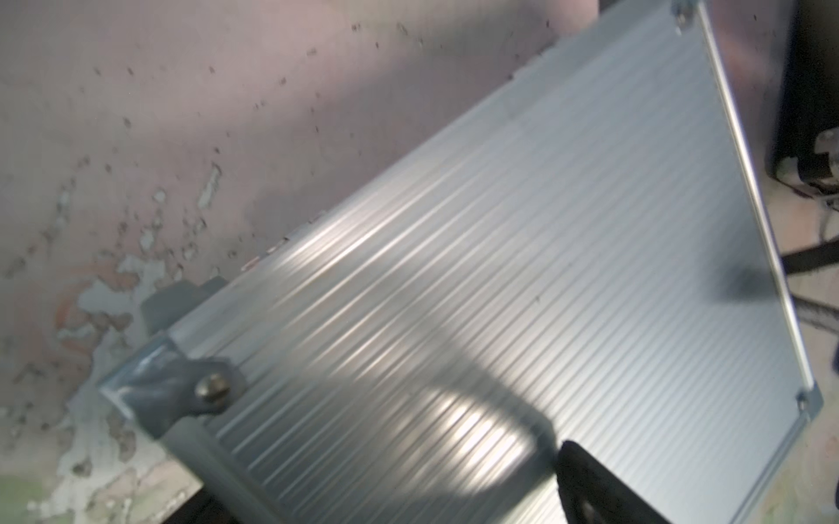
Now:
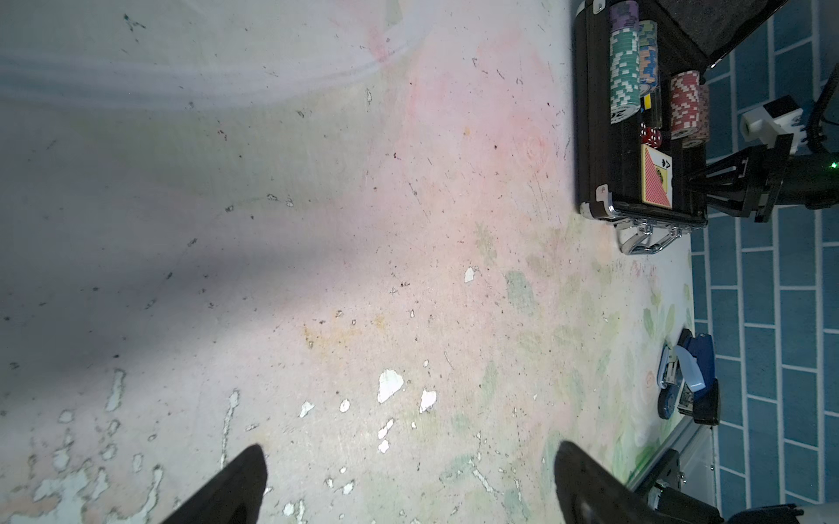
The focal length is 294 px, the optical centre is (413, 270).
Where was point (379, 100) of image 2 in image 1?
out of view
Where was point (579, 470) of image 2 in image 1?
on the gripper
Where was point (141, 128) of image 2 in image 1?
out of view
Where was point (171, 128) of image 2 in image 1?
out of view
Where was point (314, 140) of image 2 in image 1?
out of view
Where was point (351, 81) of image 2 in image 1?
out of view
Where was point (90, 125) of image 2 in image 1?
out of view
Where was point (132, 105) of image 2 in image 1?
out of view
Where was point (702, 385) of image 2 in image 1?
out of view
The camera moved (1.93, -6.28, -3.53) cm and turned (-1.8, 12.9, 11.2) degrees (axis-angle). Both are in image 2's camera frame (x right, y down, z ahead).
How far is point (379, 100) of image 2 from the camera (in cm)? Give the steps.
In image 1: out of view, so can't triangulate
Depth by eye ≈ 18.7 cm
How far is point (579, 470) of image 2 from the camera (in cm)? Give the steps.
In image 1: it moves with the camera, so can't triangulate
Depth by eye ≈ 7.9 cm
